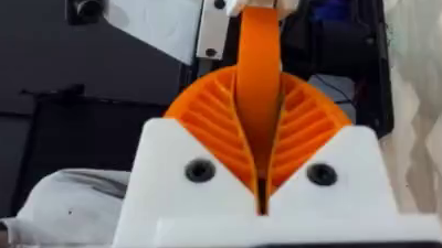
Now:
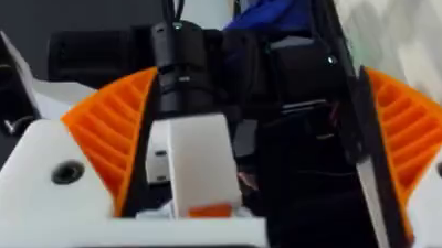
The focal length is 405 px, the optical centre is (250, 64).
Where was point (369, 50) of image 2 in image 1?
[410, 31]
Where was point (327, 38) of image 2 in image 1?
[369, 22]
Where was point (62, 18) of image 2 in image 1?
out of view
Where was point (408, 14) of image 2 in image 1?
out of view
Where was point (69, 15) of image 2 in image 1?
out of view
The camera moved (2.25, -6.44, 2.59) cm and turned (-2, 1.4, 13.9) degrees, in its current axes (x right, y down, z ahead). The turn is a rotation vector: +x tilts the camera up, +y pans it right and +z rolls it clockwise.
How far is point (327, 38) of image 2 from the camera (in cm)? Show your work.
Same point in image 1: (369, 22)
Lens distortion: small
Corrected for the turn = (369, 22) rotated by (2, -1.4, -13.9) degrees = (344, -18)
Shift in y = -18 - 38 = -56 px
Pixels from centre = -18 - 64 = -82 px
Depth = (focal length * move down - pixels from centre * move ahead) / shift = (405 * (-6.44) - (-82) * 2.59) / (-56) = (-2608.2 - (-212.38)) / (-56) = -2395.82 / (-56) = 42.8 cm
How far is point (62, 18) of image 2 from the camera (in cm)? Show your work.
Same point in image 1: out of view, so can't triangulate
Depth by eye ~ 250.2 cm
